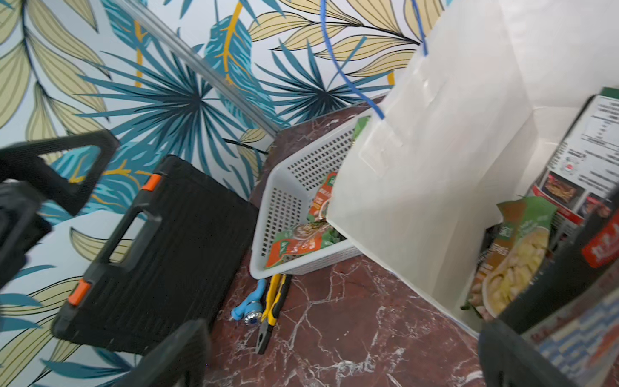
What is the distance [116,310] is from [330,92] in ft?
2.261

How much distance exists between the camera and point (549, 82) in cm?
30.8

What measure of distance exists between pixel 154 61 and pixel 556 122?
959 mm

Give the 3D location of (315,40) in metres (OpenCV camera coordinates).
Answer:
(0.018, -0.364, 0.708)

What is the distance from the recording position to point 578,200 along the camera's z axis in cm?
25.7

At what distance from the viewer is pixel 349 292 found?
525 millimetres

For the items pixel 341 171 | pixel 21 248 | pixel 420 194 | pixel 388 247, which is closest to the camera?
pixel 21 248

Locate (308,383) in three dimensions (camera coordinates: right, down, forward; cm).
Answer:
(0.2, 29.2, 50.1)

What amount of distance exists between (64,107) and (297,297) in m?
0.667

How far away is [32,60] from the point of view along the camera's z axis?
680 millimetres

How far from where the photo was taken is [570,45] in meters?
0.256

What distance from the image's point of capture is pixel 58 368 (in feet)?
2.322

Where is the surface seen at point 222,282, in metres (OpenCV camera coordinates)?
(-0.211, 0.204, 0.760)

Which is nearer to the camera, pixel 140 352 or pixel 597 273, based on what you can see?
pixel 597 273

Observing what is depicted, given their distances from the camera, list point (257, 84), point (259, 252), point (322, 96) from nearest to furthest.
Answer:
point (259, 252)
point (322, 96)
point (257, 84)

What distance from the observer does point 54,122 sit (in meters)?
0.702

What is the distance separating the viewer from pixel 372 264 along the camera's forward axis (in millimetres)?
516

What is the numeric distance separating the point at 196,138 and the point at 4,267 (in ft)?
2.616

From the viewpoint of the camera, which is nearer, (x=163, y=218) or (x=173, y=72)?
(x=163, y=218)

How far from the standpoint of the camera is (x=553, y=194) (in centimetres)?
28.3

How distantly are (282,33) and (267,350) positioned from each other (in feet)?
2.236

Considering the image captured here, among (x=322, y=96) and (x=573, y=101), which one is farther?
(x=322, y=96)

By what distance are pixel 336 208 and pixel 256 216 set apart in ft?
1.966
